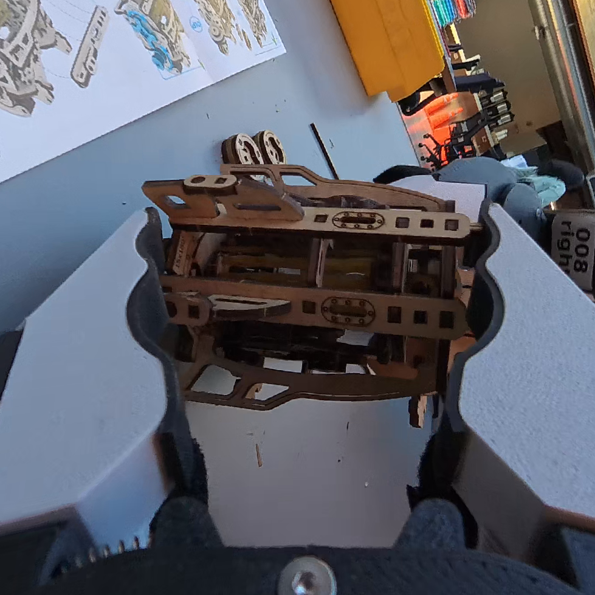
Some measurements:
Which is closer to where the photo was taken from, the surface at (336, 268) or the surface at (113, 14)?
The surface at (336, 268)
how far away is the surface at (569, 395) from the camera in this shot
0.075 m
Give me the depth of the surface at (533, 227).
0.265 m
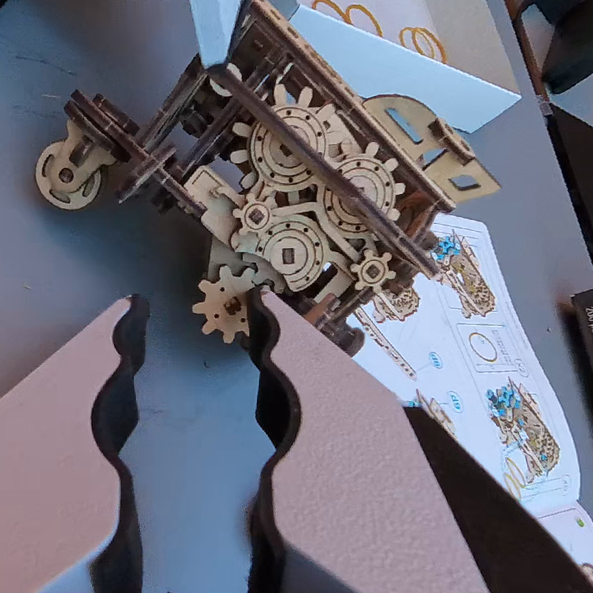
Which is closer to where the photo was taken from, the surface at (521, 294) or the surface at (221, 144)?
The surface at (221, 144)
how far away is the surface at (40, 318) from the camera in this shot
0.150 m
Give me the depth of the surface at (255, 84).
0.143 m
